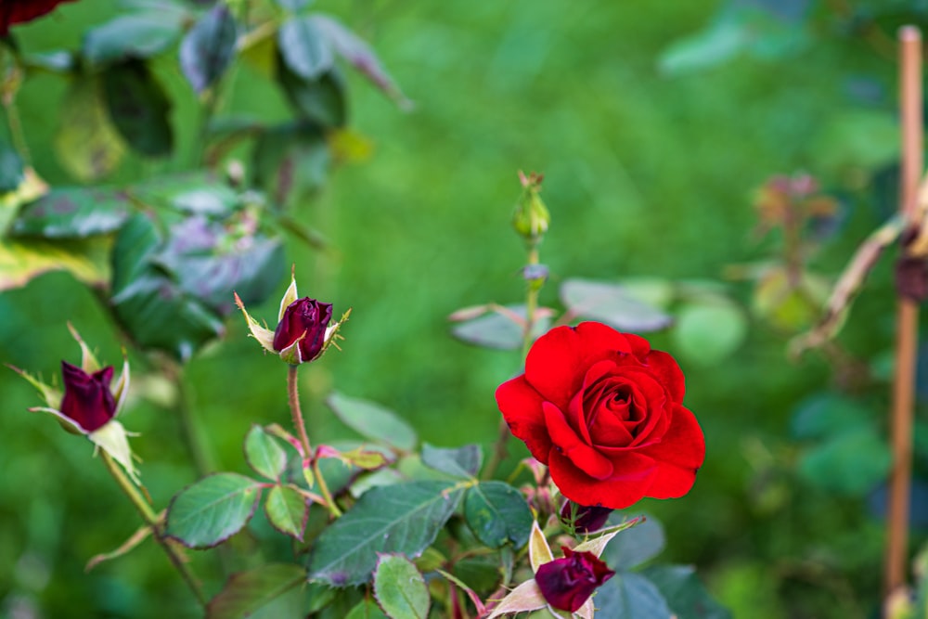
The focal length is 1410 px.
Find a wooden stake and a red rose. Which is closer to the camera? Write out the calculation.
Wooden stake: at (904, 314), depth ≈ 82.2 cm
Red rose: at (604, 417), depth ≈ 49.5 cm
Depths: 49.5 < 82.2
Closer: red rose
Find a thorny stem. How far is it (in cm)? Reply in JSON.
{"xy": [524, 353], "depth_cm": 63.3}
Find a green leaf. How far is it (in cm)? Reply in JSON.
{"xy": [381, 530], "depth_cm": 55.2}
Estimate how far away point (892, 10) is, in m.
0.972
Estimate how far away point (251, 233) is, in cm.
67.8
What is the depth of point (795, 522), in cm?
109.8
